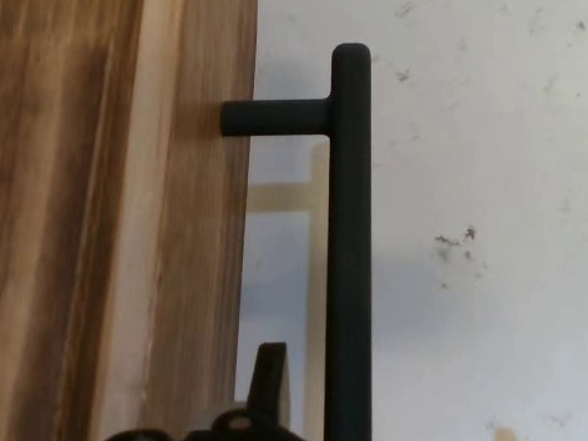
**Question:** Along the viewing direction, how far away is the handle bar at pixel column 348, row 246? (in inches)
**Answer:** 9.9 in

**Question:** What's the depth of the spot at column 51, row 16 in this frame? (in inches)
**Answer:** 8.7 in

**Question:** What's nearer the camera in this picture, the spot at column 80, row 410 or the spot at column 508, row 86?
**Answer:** The spot at column 80, row 410

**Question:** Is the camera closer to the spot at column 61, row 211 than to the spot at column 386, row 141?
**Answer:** Yes

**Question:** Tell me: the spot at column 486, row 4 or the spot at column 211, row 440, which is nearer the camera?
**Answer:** The spot at column 211, row 440

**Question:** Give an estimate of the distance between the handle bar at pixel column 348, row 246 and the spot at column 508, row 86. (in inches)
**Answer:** 5.6 in

